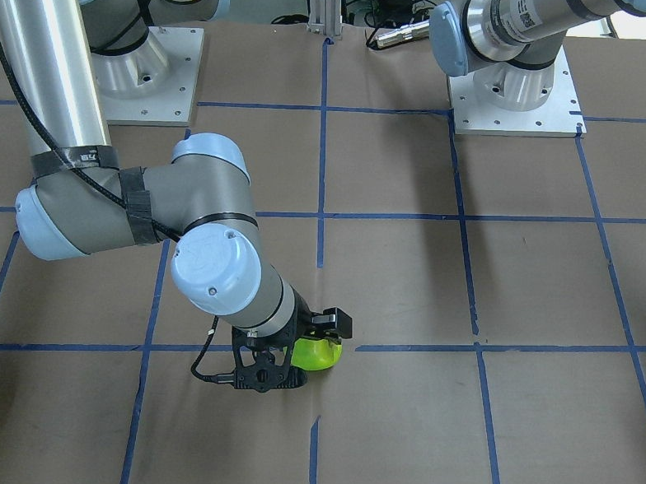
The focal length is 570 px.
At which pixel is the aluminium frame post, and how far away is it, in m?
(325, 17), 1.160 m
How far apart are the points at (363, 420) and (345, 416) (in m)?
0.03
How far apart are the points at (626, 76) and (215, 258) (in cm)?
100.8
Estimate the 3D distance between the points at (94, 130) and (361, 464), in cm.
52.4
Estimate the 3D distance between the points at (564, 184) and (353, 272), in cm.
42.2
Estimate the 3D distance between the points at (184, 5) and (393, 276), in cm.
55.2
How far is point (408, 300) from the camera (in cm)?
90.0
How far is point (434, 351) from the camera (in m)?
0.86
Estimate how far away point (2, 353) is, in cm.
83.0
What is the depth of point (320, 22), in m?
1.16
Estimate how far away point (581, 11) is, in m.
0.69
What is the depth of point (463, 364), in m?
0.85
